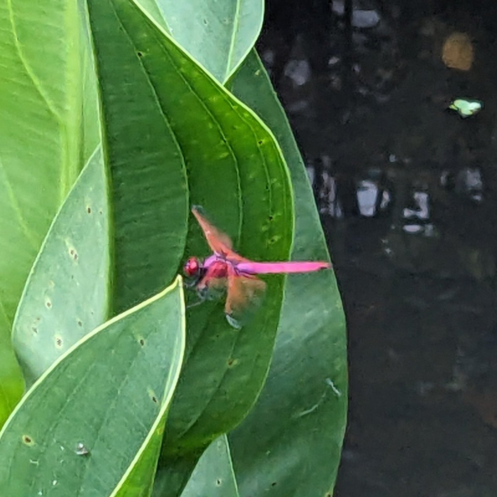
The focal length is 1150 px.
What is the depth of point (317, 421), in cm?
45.8
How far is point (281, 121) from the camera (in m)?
0.427
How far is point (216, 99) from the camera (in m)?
0.291
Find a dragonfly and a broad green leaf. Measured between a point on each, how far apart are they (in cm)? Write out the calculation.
Dragonfly: pixel (235, 272), depth ≈ 32.6 cm
Broad green leaf: pixel (66, 276), depth ≈ 35.6 cm
Gap across the image ≈ 5.2 cm
Depth gap = 35.6 - 32.6 = 3.0 cm
Total distance = sqrt(gap across the image^2 + depth gap^2) = sqrt(5.2^2 + 3.0^2) = 6.0 cm
